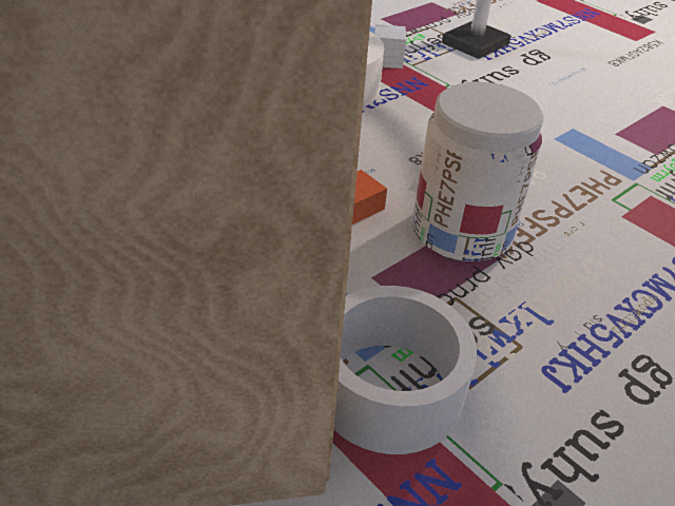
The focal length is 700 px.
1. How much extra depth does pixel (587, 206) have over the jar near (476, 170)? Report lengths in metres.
about 0.129m
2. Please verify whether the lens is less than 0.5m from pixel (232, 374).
yes
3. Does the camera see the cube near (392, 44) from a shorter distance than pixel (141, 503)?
no
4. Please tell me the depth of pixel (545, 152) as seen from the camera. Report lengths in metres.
about 0.686m
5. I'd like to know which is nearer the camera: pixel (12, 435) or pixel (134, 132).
pixel (134, 132)
